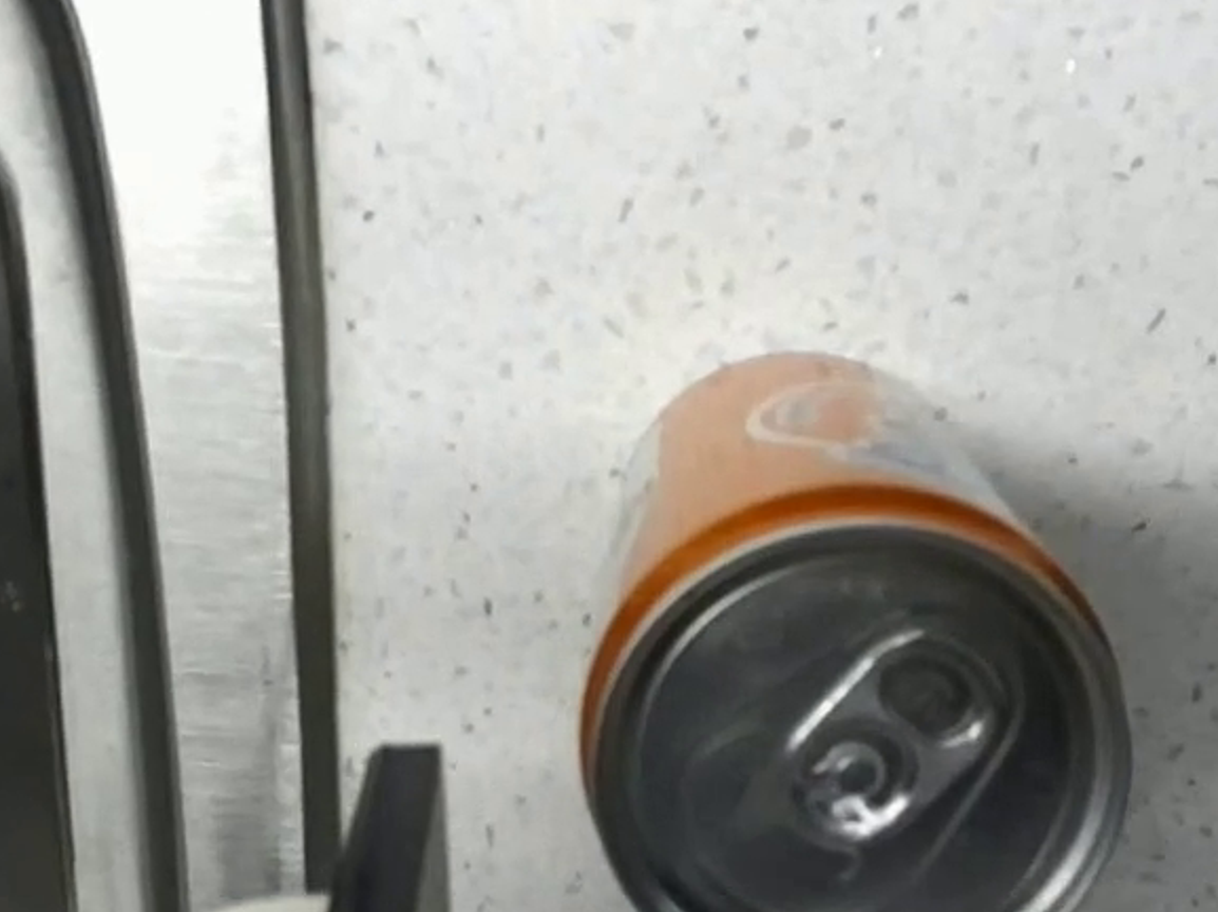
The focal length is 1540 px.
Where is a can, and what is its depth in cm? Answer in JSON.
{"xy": [853, 729], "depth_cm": 15.5}
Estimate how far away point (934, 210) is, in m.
0.24
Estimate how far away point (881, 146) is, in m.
0.23
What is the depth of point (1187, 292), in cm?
23.8
